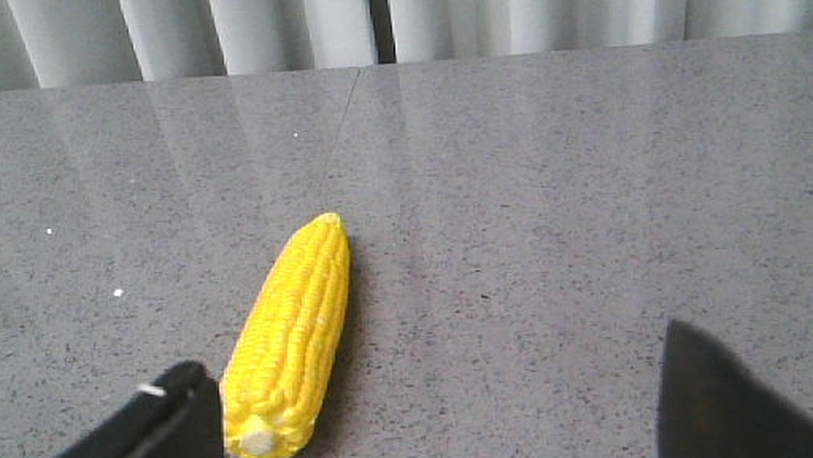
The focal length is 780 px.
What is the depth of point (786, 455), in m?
0.082
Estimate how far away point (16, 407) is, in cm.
41.1
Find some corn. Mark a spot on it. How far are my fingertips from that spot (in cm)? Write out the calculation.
Where the fingertips would meet: pixel (450, 412), depth ≈ 11.7 cm
Corn: pixel (273, 382), depth ≈ 34.8 cm
Ahead = object depth − fingertip depth = 34.8 − 11.7 = 23.1 cm
Right of the fingertips ≈ -7.2 cm
Down from the fingertips ≈ 5.0 cm
Straight-line distance = √(ahead² + right² + down²) = √(23.1² + (-7.2)² + 5.0²) = 24.7 cm
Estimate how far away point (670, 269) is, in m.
0.458
